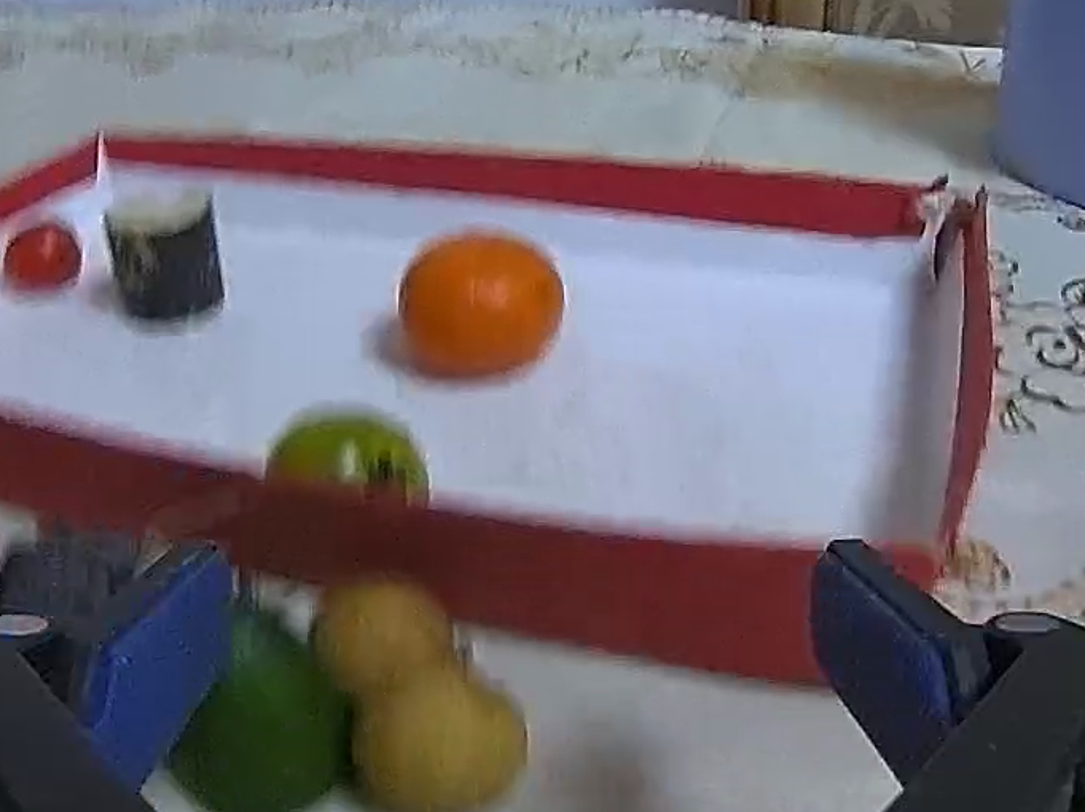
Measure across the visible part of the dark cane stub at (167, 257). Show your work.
True span ≈ 3.4 cm
Endpoints: (111, 267), (219, 248)
Apparent span = √((219 − 111)² + (267 − 248)²) = 110 px
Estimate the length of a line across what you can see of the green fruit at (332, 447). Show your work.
True span ≈ 3.1 cm
Endpoints: (276, 439), (423, 461)
Apparent span = √((423 − 276)² + (461 − 439)²) = 149 px
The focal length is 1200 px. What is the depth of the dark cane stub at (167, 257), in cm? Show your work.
Distance = focal length × true span ÷ apparent span = 1200 × 3.4 ÷ 110 = 37.1 cm
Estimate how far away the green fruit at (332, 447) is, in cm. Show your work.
Distance = focal length × true span ÷ apparent span = 1200 × 3.1 ÷ 149 = 25.0 cm
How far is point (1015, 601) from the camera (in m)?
0.23
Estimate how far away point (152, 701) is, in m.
0.10
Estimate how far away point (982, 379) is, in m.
0.25
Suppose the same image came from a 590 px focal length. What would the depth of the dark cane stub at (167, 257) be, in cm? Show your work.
Distance = focal length × true span ÷ apparent span = 590 × 3.4 ÷ 110 = 18.2 cm
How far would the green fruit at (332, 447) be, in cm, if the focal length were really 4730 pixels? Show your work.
Distance = focal length × true span ÷ apparent span = 4730 × 3.1 ÷ 149 = 98.4 cm
